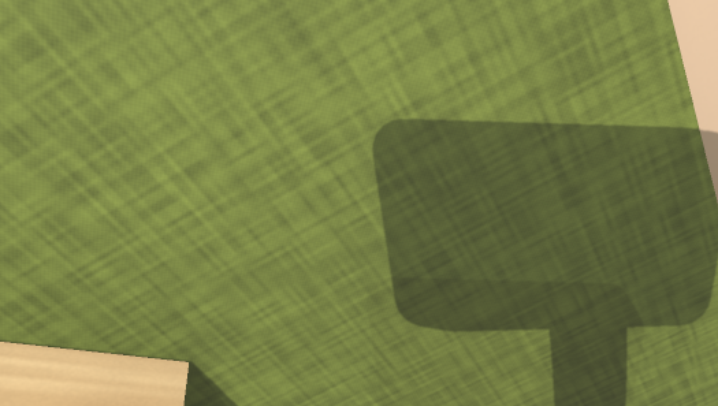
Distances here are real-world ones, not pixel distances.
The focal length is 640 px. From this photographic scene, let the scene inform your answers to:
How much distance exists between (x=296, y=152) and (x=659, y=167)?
68mm

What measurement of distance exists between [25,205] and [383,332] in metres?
0.07

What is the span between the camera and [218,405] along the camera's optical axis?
0.14m

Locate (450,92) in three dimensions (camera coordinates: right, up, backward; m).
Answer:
(0.015, 0.018, -0.104)

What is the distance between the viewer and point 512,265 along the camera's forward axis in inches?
4.99

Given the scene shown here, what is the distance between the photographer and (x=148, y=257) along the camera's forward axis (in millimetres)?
115

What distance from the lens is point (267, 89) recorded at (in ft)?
0.33

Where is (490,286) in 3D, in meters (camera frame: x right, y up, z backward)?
(0.027, -0.017, -0.129)

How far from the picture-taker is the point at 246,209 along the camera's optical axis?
11.2 cm

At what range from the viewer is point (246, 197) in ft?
0.36

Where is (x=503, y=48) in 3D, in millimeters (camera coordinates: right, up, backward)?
(23, 25, -101)

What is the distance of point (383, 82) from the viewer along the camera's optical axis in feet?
0.34

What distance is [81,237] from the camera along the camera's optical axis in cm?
11.1

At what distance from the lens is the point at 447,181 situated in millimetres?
114

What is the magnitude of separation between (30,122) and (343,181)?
0.162ft
